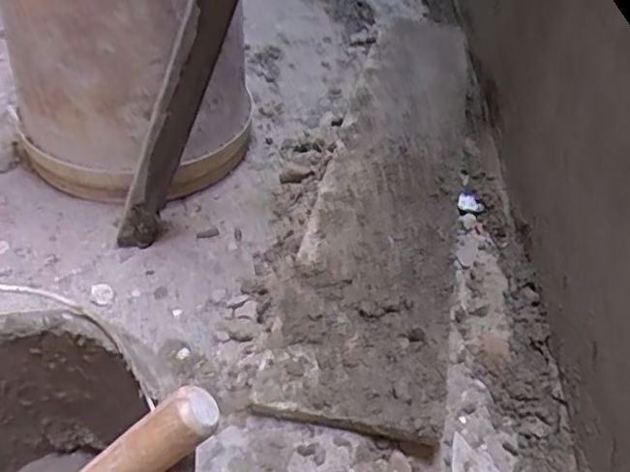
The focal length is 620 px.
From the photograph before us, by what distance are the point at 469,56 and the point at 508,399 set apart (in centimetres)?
64.8

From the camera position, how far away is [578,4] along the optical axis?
2.134 feet

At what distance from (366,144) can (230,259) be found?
0.27m

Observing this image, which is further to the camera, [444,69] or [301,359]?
[444,69]

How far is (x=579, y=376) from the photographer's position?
594 millimetres

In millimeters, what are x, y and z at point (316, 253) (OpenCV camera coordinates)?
(2, 20, 701)

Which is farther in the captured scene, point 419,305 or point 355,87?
point 355,87

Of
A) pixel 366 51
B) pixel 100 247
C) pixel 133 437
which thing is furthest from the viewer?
pixel 366 51

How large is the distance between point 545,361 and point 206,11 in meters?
0.49

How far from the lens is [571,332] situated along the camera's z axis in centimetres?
61.6

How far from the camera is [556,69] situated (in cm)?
70.4

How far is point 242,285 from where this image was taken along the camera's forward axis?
2.275ft

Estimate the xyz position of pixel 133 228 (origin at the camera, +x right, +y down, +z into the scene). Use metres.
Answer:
(-0.209, -0.008, 0.718)

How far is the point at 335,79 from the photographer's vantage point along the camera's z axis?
3.385 feet

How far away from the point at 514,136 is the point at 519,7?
0.623ft

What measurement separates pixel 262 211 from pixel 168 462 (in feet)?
1.50

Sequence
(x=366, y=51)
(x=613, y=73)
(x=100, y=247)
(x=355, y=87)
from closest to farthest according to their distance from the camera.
(x=613, y=73)
(x=100, y=247)
(x=355, y=87)
(x=366, y=51)

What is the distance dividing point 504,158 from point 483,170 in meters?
0.04

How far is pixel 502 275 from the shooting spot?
2.433 feet

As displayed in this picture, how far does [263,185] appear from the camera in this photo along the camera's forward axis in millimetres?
833

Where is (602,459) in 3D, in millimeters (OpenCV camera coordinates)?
(249, 194, 541)

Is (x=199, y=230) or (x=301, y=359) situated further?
(x=199, y=230)

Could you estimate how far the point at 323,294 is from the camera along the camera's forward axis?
0.65 m
